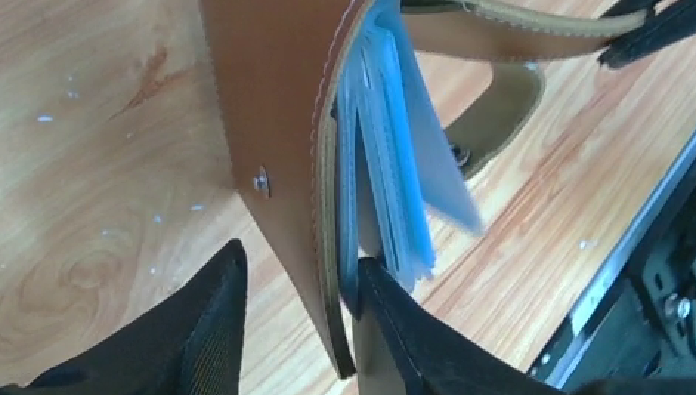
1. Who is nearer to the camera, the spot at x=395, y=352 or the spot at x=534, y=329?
The spot at x=395, y=352.
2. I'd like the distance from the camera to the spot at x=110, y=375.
It's about 75 millimetres away.
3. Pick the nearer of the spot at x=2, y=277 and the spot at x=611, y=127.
The spot at x=2, y=277.
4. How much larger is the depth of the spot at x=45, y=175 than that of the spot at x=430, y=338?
The spot at x=45, y=175 sits 84 millimetres further back.
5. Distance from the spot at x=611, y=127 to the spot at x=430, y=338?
290 millimetres
